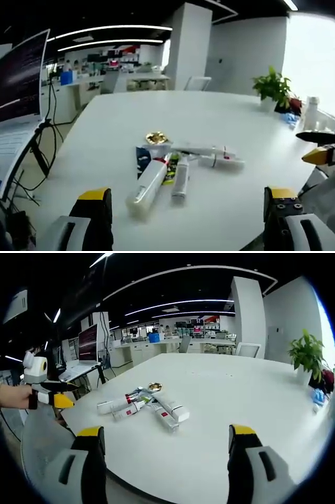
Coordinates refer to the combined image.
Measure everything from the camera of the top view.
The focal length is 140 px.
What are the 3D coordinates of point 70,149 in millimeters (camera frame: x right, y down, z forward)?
(-322, 74, 356)

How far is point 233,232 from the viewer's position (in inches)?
6.40

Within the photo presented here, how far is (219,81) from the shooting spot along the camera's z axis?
10.339 ft

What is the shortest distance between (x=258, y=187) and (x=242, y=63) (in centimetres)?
298.3

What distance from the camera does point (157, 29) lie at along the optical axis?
478.7 cm

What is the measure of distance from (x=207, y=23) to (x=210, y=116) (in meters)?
2.85

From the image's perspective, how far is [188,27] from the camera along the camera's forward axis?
2.28 m

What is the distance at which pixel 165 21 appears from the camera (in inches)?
148.52

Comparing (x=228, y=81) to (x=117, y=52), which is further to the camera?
(x=117, y=52)

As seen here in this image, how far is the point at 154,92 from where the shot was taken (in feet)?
3.62

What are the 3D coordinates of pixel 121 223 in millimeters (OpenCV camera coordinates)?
(-87, 169, 183)

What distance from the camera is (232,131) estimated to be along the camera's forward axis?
52.5 centimetres

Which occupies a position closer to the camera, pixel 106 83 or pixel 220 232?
pixel 220 232

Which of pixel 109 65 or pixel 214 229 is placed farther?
pixel 109 65

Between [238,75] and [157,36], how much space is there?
4.45 meters

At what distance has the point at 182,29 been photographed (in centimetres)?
227.6

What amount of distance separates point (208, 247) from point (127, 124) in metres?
0.50
